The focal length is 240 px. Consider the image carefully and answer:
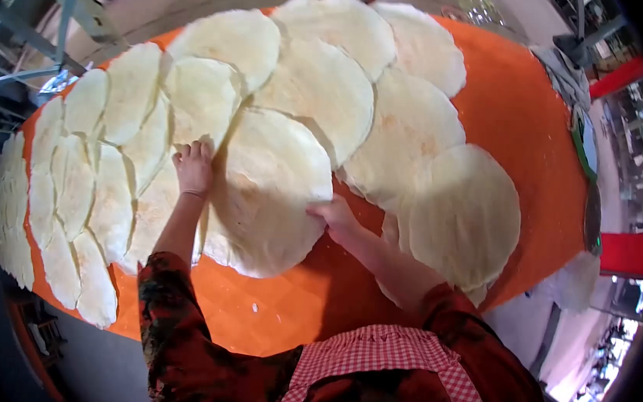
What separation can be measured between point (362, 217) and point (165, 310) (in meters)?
0.430

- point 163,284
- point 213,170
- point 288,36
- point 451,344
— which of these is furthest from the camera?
point 288,36

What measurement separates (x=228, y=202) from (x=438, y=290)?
455 mm

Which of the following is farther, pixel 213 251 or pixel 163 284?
pixel 213 251

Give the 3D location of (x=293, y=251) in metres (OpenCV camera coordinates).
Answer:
(-0.057, 0.105, 0.488)

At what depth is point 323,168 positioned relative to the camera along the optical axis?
49.5 centimetres

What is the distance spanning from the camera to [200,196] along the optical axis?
1.440 feet

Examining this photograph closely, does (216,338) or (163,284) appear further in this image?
(216,338)

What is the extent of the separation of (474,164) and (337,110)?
404 mm

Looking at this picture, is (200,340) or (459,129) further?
(459,129)

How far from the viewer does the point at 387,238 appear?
531 mm

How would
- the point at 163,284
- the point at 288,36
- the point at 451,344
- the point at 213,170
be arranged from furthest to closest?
the point at 288,36 → the point at 213,170 → the point at 163,284 → the point at 451,344

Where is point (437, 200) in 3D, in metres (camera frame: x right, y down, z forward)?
(0.283, 0.001, 0.534)

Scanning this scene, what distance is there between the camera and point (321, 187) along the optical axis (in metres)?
0.497

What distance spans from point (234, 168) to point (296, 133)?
157 millimetres

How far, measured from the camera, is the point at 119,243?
18.53 inches

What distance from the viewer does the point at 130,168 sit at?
475 millimetres

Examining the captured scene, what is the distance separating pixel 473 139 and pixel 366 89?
34.7 centimetres

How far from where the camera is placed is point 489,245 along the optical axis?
54.6cm

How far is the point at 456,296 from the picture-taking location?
1.077ft

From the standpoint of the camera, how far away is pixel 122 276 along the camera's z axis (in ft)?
1.561

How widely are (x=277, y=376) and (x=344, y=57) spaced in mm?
682

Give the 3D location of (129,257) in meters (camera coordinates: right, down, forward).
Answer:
(-0.515, 0.161, 0.472)
